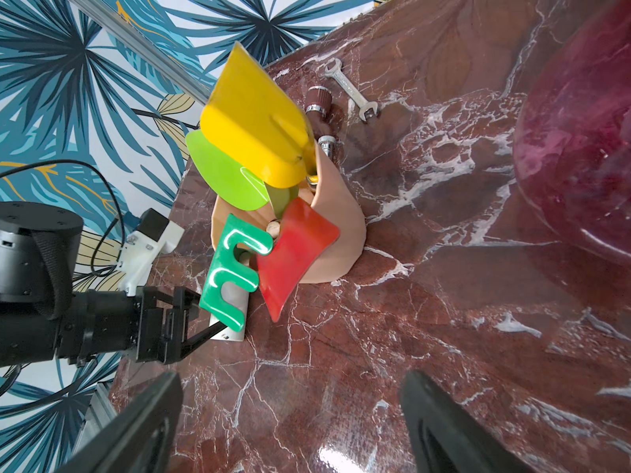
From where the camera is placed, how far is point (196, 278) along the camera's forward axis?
0.47m

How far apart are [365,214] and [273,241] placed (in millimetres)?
157

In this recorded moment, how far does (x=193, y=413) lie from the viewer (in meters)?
0.38

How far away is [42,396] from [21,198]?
377 mm

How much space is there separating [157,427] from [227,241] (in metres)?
0.13

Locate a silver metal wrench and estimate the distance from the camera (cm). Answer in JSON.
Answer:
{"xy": [351, 91], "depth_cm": 38.2}

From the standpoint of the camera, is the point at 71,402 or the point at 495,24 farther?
the point at 71,402

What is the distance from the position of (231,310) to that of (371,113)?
11.38 inches

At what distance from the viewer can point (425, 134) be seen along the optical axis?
0.30 m

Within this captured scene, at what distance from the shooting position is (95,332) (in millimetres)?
223

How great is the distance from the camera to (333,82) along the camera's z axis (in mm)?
415

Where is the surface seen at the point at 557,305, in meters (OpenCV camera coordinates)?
(0.171, 0.046, 0.208)

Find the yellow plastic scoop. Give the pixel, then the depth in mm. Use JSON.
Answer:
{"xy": [254, 123], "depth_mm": 166}

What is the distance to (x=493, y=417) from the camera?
0.685ft

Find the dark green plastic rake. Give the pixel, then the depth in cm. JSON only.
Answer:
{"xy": [234, 270], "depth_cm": 19.1}

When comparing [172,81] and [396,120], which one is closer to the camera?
[396,120]

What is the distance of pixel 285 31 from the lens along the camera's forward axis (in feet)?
1.67

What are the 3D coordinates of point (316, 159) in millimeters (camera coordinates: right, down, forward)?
(0, -57, 210)

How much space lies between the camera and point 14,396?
1.518 feet

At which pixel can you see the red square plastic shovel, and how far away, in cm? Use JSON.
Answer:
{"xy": [292, 263], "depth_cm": 16.8}
